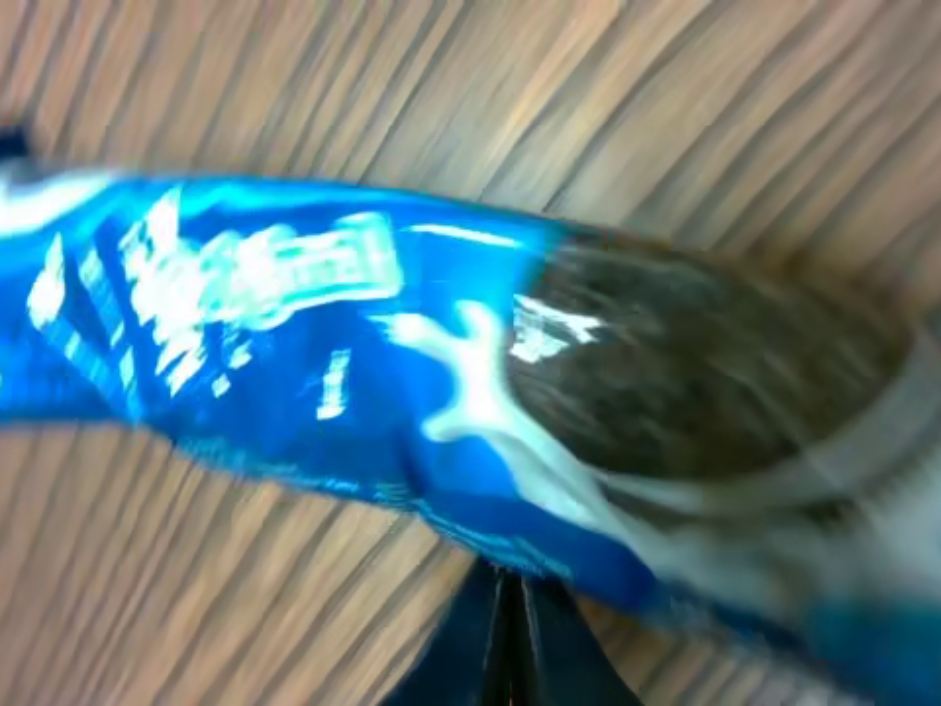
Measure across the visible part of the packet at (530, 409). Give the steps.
Actual span: about 4.4 cm
Edge pixels: (489, 557), (582, 227)
Span in the image = sqrt((582 - 489)^2 + (557 - 227)^2) = 343 px
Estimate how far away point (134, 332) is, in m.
0.093
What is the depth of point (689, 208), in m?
0.099
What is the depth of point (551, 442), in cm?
7.8
